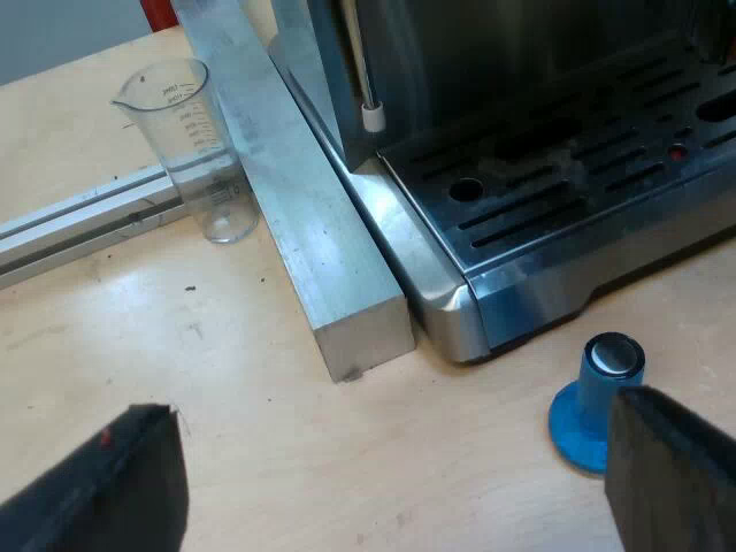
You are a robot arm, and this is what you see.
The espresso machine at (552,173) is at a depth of 38.9 cm.
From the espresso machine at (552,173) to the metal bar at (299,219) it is 14.6 cm.
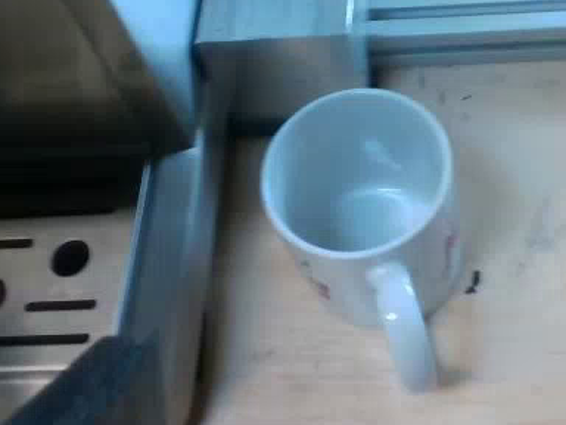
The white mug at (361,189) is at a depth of 45.3 cm.
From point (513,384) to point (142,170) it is 20.4 cm.
